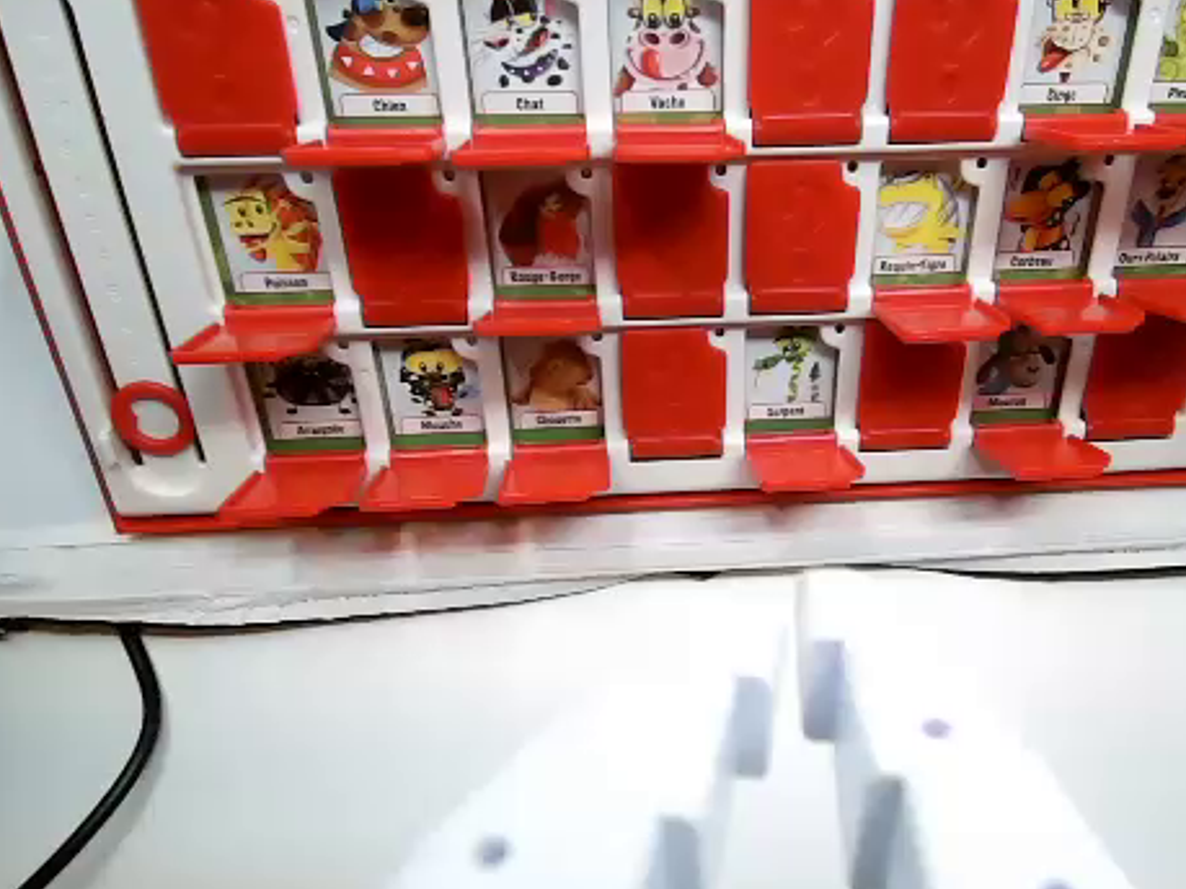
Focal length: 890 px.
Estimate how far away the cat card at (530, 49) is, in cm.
19.8
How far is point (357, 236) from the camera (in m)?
0.216
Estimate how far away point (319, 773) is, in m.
0.245
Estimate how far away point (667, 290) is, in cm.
22.5
